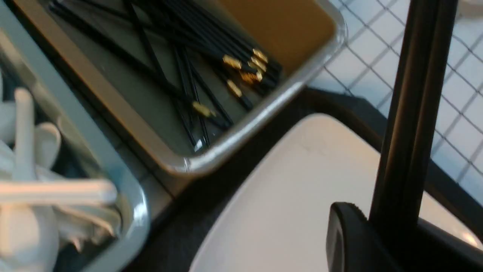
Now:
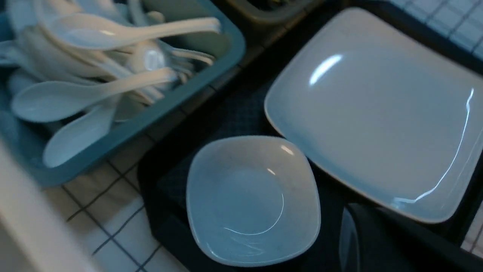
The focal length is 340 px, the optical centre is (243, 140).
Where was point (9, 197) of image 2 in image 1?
out of view
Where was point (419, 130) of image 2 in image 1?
out of view
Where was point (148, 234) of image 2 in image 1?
out of view
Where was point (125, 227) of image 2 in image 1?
out of view
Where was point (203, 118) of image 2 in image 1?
out of view
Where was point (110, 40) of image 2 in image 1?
out of view
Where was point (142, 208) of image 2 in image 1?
out of view
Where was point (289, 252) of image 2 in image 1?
out of view
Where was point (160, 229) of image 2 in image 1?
out of view
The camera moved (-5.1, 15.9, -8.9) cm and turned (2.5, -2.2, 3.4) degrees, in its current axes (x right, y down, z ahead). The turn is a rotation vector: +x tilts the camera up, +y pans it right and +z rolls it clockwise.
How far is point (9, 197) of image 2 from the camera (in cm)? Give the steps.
Same point in image 1: out of view, so can't triangulate
Estimated depth ≈ 18.7 cm
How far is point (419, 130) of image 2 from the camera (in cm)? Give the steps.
Same point in image 1: out of view, so can't triangulate
Estimated depth ≈ 39.3 cm
